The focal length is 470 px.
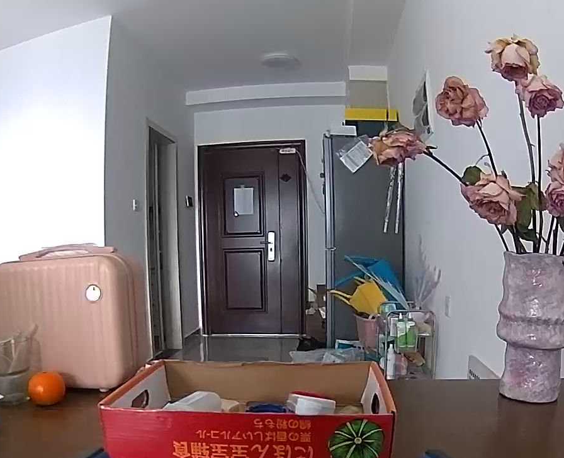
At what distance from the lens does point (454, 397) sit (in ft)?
2.251

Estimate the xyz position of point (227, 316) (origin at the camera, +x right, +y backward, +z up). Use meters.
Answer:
(-0.604, -5.107, -0.960)

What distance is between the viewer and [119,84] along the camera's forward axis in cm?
322.2

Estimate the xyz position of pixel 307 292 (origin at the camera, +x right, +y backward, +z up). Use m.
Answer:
(0.276, -5.054, -0.684)

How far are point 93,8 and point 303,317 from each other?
3.652 meters

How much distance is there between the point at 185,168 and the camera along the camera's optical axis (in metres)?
4.829

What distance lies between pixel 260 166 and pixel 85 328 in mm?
4486

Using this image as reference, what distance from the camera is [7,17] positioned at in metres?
2.676

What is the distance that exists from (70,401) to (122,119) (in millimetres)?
2969

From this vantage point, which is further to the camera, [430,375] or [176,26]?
[176,26]

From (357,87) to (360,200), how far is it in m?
1.241

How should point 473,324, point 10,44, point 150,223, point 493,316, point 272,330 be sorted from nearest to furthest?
point 493,316, point 473,324, point 10,44, point 150,223, point 272,330

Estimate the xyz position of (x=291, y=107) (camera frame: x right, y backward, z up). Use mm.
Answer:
(105, -5087, 1355)

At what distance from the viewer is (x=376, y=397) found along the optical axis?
579 millimetres

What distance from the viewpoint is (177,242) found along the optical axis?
176.55 inches

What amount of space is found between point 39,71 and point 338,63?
2560 mm

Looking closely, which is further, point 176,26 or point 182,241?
point 182,241

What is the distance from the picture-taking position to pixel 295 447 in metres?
0.447

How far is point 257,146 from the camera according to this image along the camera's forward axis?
5.159m

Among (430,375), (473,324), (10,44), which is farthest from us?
(10,44)

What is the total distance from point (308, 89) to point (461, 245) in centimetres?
333.6

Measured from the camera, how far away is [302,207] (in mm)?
5075
